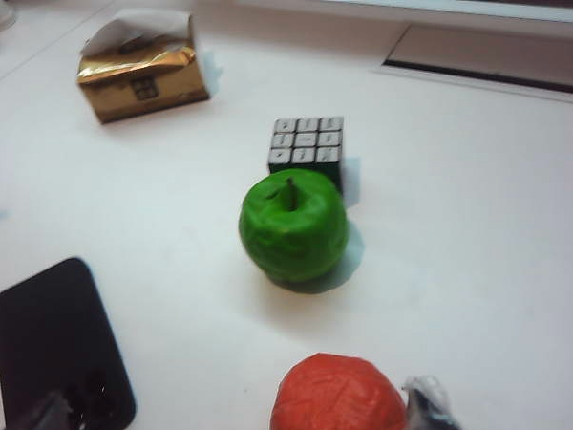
Question: Give the coordinates of the apple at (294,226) relative to where the fingertips meet when the gripper is closed, in metres, camera axes x right, y down, z forward.
Answer: (0.019, -0.038, 0.185)

Question: In the camera's frame, with x right, y down, z forward, what is the (x, y, z) position of the black phone in metres?
Answer: (-0.163, 0.087, 0.319)

